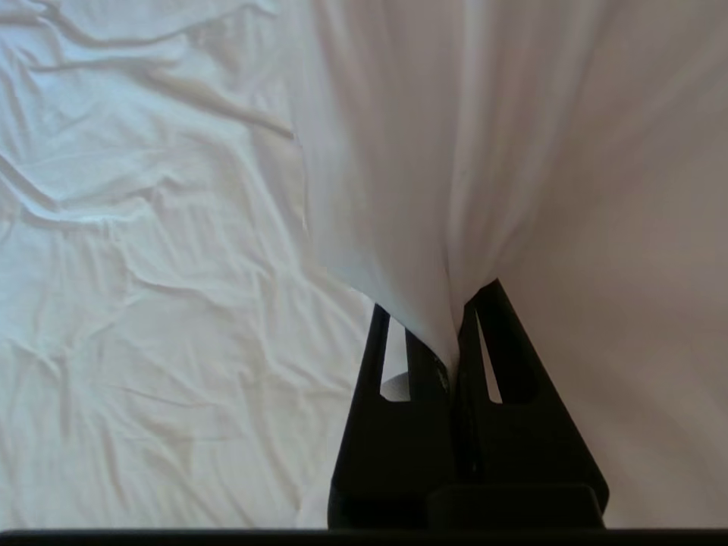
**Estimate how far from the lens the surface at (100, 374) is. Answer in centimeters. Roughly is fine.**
62 cm.

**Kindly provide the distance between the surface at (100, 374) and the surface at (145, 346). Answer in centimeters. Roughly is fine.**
roughly 8 cm

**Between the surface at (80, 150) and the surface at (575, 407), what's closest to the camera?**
The surface at (575, 407) is nearer the lens.

